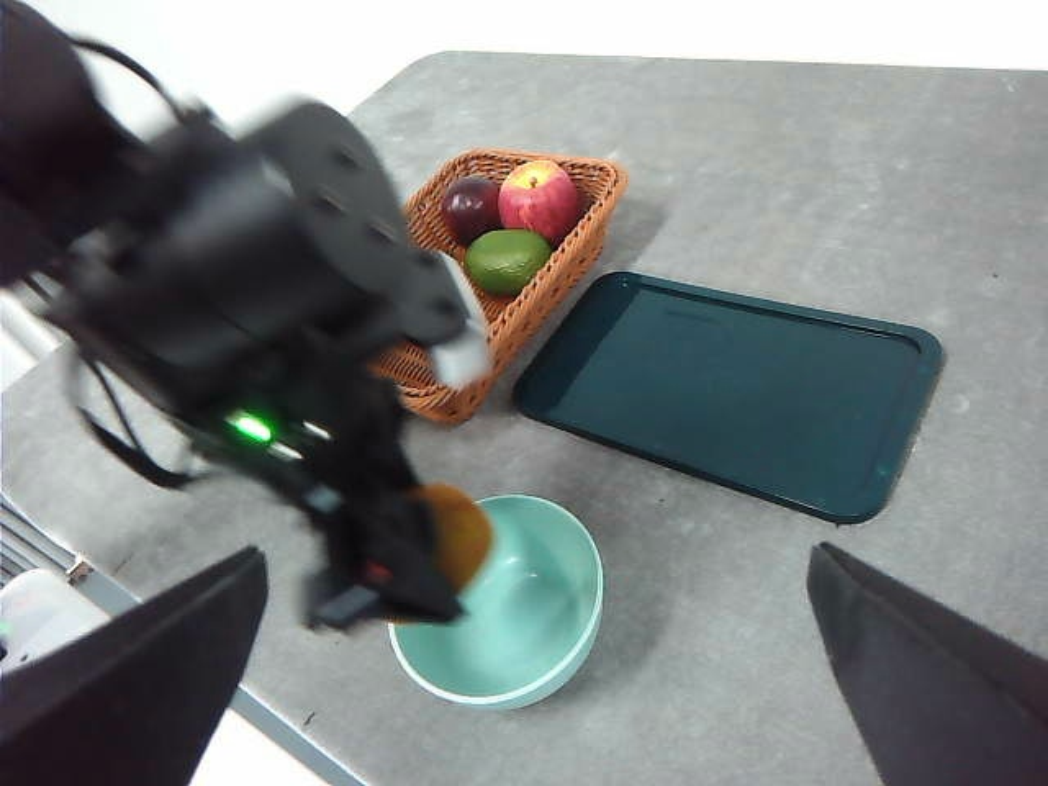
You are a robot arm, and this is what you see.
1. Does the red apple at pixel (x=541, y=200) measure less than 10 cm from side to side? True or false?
true
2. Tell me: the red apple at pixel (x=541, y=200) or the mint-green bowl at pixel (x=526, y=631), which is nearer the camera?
The nearer one is the mint-green bowl.
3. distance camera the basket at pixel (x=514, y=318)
54.0 cm, roughly.
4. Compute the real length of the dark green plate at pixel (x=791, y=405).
It's about 26.9 cm long.
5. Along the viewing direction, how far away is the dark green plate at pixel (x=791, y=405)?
Depth: 49.3 cm.
